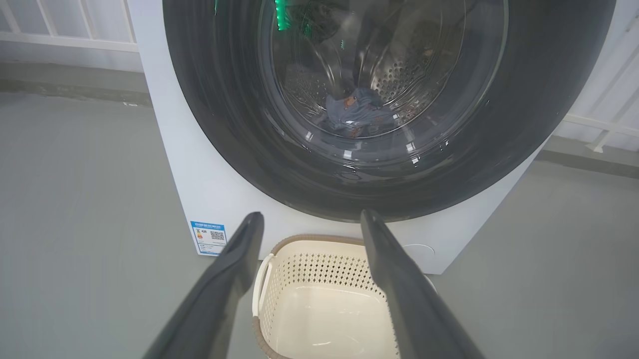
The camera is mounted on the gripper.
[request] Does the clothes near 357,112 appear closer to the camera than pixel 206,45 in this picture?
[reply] no
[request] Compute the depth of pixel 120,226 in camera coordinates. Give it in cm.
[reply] about 58.5 cm
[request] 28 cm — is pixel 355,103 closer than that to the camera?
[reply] no
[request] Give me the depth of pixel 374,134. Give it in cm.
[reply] about 43.5 cm
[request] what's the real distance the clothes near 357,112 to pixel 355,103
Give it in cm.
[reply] about 1.7 cm
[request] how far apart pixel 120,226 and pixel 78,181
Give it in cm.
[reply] about 24.8 cm
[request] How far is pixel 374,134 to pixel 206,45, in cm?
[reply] about 28.9 cm
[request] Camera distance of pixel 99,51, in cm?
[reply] about 102.0 cm
